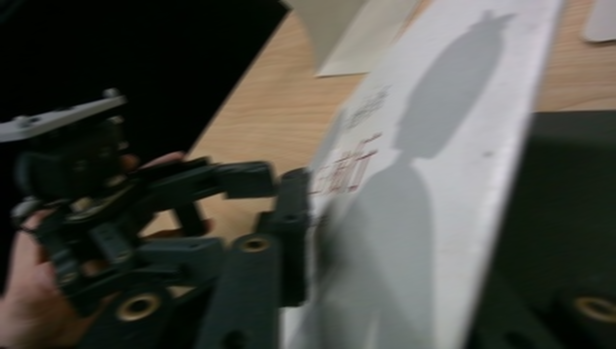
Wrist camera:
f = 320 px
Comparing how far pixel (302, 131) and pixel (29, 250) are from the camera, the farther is pixel (302, 131).
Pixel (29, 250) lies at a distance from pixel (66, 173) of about 5.1 cm.
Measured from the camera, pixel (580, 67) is 15.8 cm away.
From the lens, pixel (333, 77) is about 32.4 cm away.
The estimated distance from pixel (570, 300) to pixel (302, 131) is 26.2 cm.
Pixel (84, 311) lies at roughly 14.3 cm from the camera.
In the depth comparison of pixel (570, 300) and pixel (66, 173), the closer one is pixel (570, 300).
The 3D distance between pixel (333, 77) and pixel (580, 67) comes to 20.4 cm.
